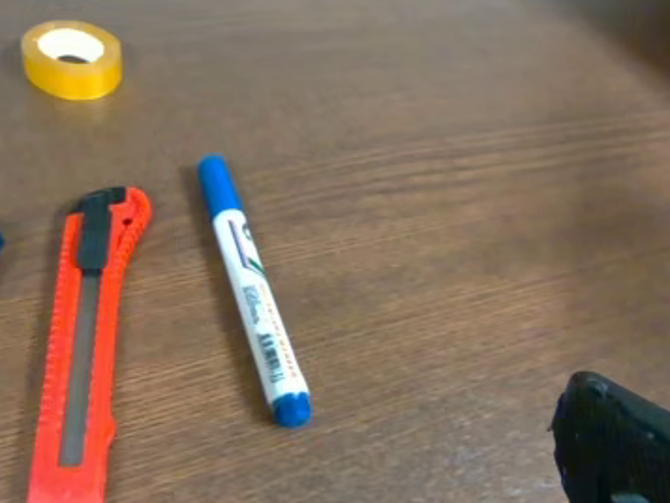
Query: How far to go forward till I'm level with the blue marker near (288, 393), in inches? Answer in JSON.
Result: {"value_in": 3.9}
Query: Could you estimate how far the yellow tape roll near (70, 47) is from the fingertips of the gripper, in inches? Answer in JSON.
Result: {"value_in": 12.4}
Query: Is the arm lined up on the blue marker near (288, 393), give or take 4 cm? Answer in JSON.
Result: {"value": false}
